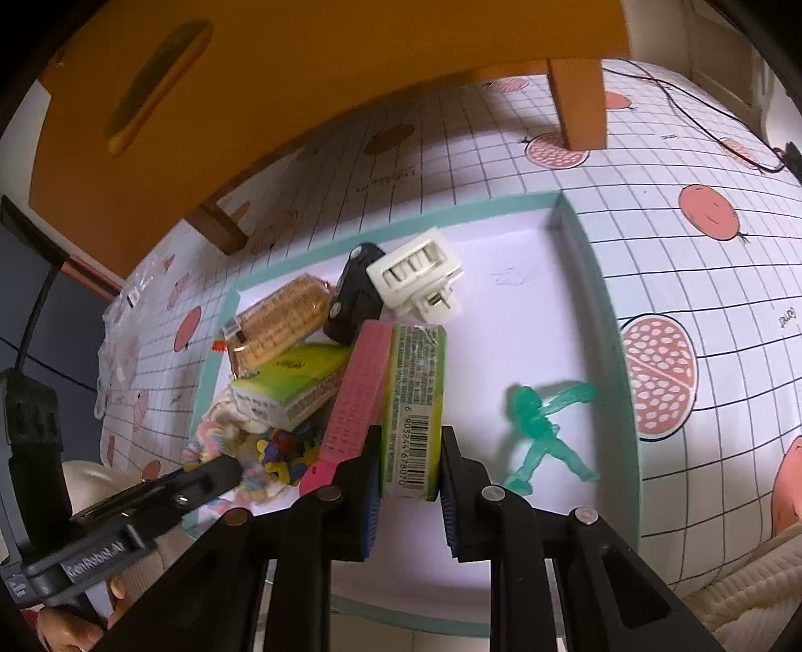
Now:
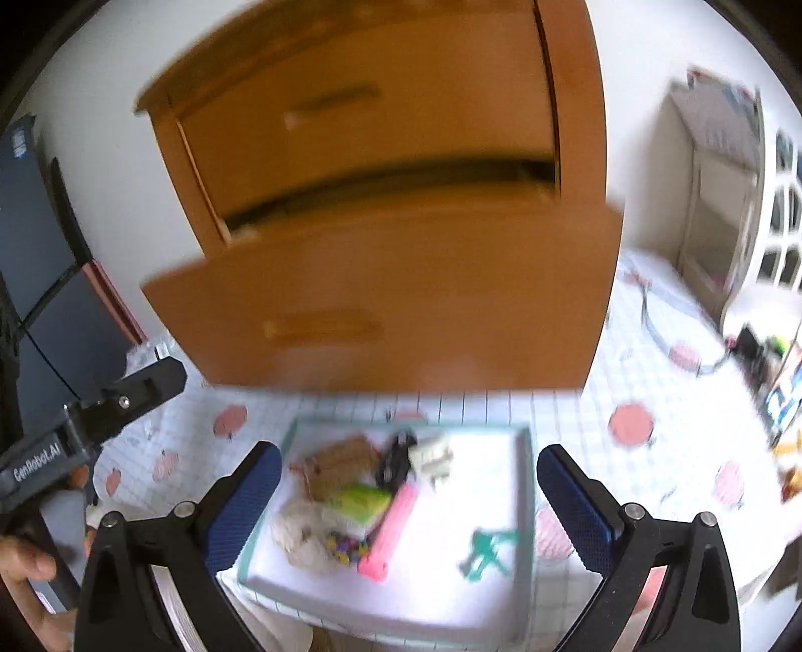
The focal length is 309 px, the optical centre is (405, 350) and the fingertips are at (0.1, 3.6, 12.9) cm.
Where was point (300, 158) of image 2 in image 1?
out of view
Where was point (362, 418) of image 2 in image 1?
[316, 257]
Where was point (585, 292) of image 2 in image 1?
out of view
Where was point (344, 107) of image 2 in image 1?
out of view
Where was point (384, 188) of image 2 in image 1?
out of view
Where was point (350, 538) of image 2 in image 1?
[278, 433]
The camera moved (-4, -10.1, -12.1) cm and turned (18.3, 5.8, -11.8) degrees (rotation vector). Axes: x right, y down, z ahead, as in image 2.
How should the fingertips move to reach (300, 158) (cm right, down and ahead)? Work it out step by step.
Same point in image 1: out of view, so can't triangulate
Depth by eye ≈ 24.2 cm
Right of the camera ≈ -10.1 cm
Down from the camera ≈ -18.4 cm
Offset = (right, down, depth) - fingertips = (-10.1, -18.4, 24.2) - (0.1, 3.6, 12.9) = (-10.2, -22.0, 11.3) cm
If I closed now, would that point be between the fingertips? no
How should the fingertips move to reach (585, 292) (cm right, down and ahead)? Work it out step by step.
Same point in image 1: out of view, so can't triangulate
Depth by eye ≈ 15.1 cm
Right of the camera ≈ 10.2 cm
Down from the camera ≈ -3.3 cm
Offset = (right, down, depth) - fingertips = (10.2, -3.3, 15.1) - (0.1, 3.6, 12.9) = (10.1, -6.9, 2.2) cm
If I closed now, would that point be between the fingertips? no
